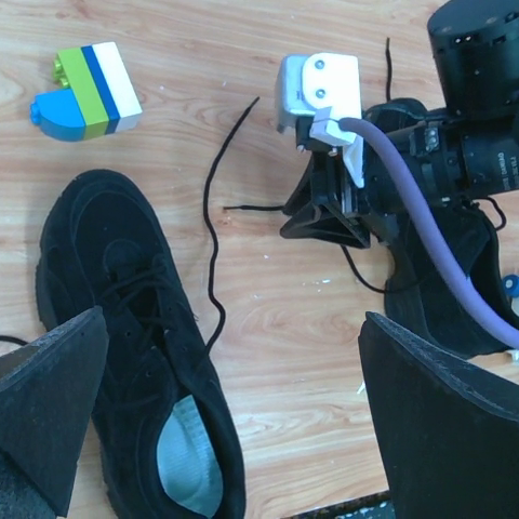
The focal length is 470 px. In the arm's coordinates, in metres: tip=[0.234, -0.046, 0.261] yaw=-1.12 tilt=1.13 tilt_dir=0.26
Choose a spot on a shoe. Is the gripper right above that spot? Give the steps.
Shoe: at (172, 460)
Where the gripper would land: (133, 338)
Error right in the picture ≈ 0.040 m
Error up in the picture ≈ -0.084 m
Picture right, in the arm's axes = (cos(yaw), sin(yaw)) = (cos(-1.12), sin(-1.12)) = (0.436, -0.900)
Picture up, in the arm's axes = (-sin(yaw), cos(yaw)) = (0.900, 0.436)
Move = error right · picture right + error up · picture up = 0.040 · (0.436, -0.900) + (-0.084) · (0.900, 0.436) = (-0.058, -0.073) m
Target = tip + move = (0.234, -0.046) + (-0.058, -0.073) = (0.176, -0.119) m
Distance to move = √((-0.058)² + (-0.073)²) = 0.093 m
Lined up (within 0.02 m)? 0.093 ≥ 0.02, so no
